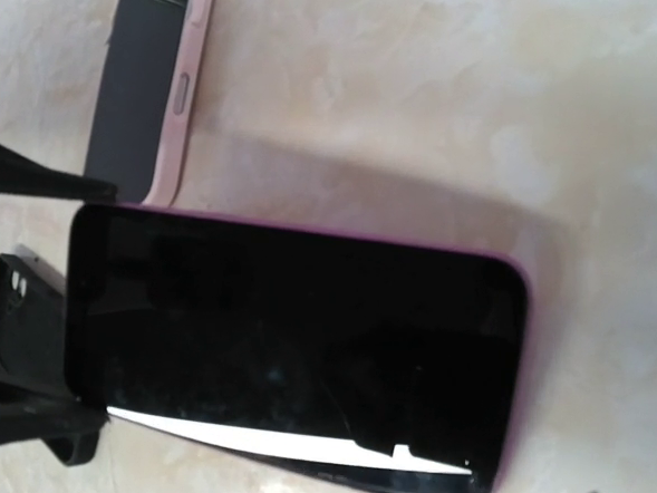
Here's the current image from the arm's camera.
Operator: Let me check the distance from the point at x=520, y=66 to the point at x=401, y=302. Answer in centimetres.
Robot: They're about 7.7 centimetres apart.
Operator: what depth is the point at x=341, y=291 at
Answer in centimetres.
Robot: Depth: 15.2 centimetres.
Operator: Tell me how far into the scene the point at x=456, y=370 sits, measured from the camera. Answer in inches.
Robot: That's 5.6 inches.
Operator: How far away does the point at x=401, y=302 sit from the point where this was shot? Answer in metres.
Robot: I'd say 0.147 metres.
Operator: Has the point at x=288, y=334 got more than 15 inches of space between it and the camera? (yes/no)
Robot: No
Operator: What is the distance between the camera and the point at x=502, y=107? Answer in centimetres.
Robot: Roughly 15.9 centimetres.
